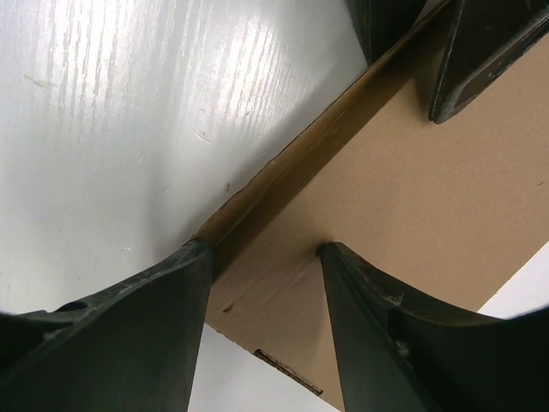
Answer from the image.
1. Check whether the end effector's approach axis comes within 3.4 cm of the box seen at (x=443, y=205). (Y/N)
N
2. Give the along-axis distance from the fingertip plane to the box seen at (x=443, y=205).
It's 1.7 cm.
